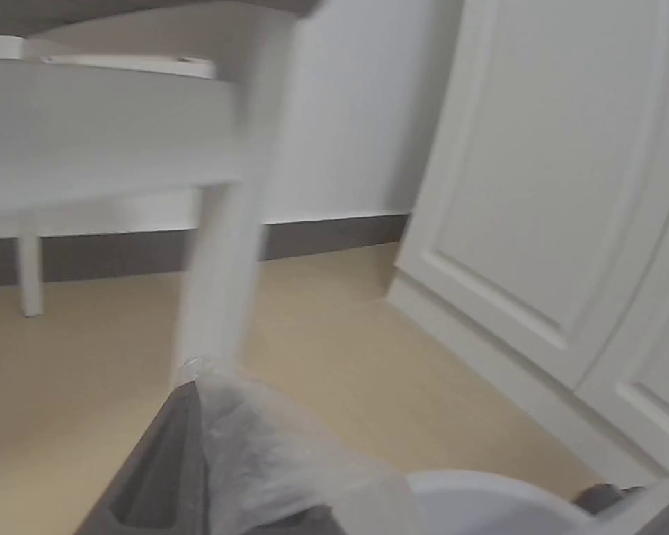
**Question:** How far is the surface at (x=107, y=39) from me, looking through this camera (inches)? Round it. Digits only.
**Answer:** 6

**Question:** How much distance lies between the surface at (x=393, y=338) and the surface at (x=209, y=41), point to point (inches)? Round it. Digits only.
**Answer:** 25

**Question:** Estimate the distance between the camera and the surface at (x=516, y=245). [inches] Round it. Digits only.
**Answer:** 23

**Question:** Tell which is farther away: the surface at (x=438, y=455) or the surface at (x=393, y=338).
**Answer:** surface at (x=393, y=338)

**Question:** If you measured from the camera, how much farther would the surface at (x=401, y=465) be than the surface at (x=209, y=41) (inches)? Round it. Digits only.
**Answer:** 13

**Question:** Say the depth of the surface at (x=362, y=333). [inches] Round it. Digits only.
**Answer:** 27

